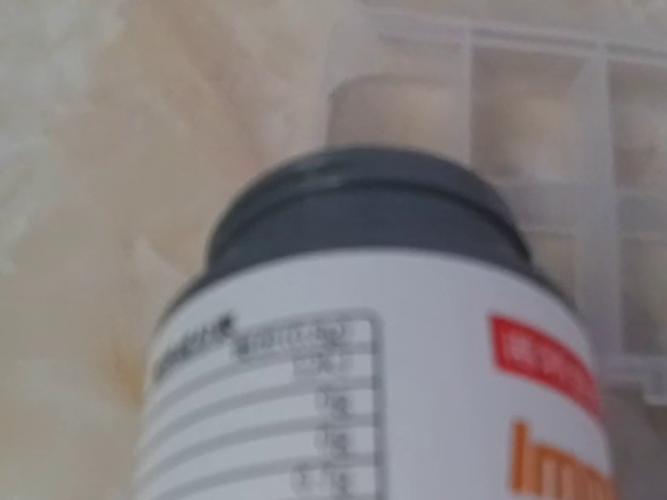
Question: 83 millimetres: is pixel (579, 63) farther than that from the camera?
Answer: Yes.

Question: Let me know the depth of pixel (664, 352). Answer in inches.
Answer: About 6.1 inches.

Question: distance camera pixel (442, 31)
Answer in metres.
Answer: About 0.178 metres.

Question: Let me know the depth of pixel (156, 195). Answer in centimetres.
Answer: About 15.9 centimetres.

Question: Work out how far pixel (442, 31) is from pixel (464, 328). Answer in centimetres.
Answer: About 11.4 centimetres.

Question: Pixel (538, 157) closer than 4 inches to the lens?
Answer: No.

